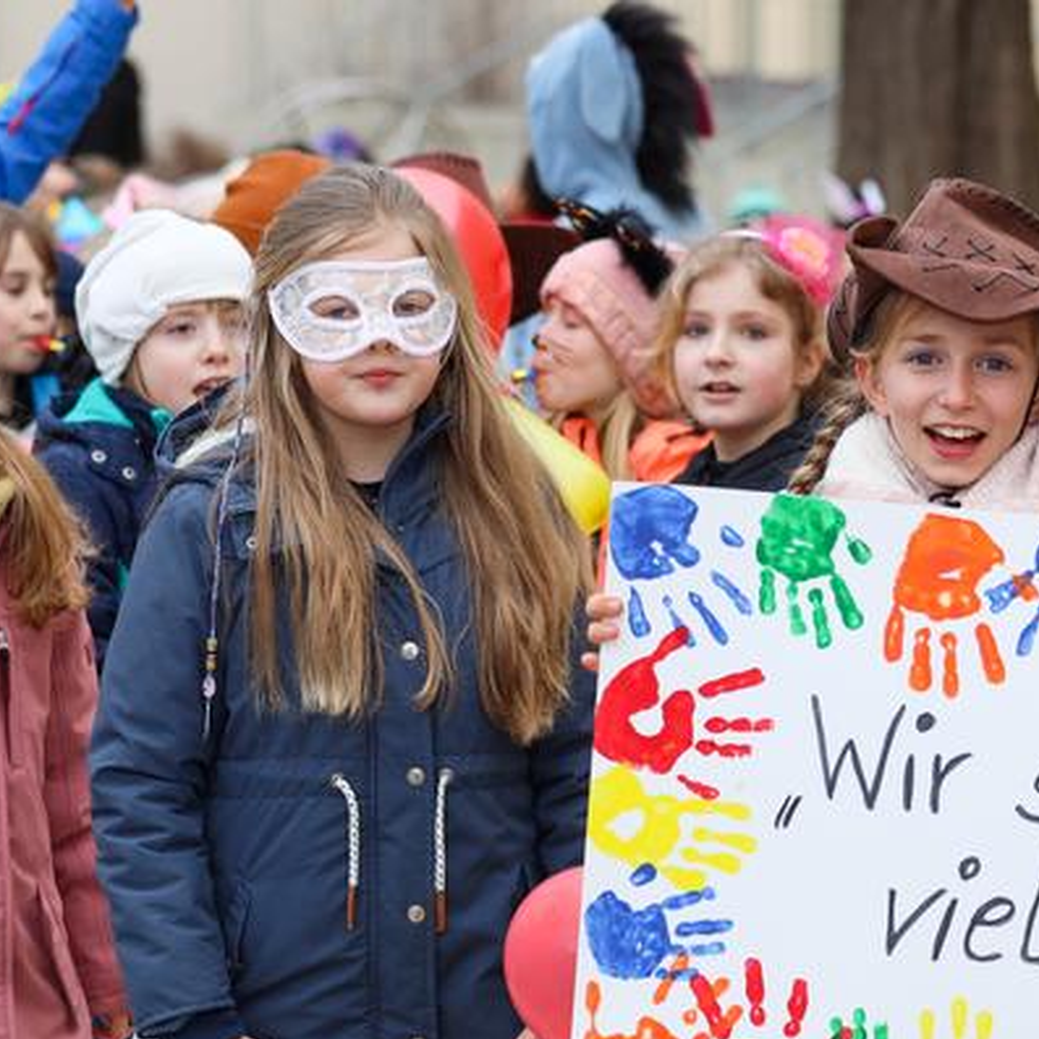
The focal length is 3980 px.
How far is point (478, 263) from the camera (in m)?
6.992
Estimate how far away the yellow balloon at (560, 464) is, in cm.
588.7
